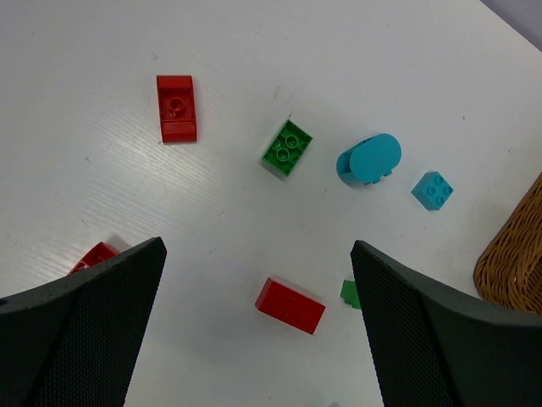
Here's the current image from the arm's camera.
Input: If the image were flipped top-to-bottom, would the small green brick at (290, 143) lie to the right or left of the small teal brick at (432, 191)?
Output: left
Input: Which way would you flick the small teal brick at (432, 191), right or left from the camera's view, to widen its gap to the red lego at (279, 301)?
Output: right
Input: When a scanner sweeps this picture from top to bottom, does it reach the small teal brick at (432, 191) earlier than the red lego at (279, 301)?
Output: yes
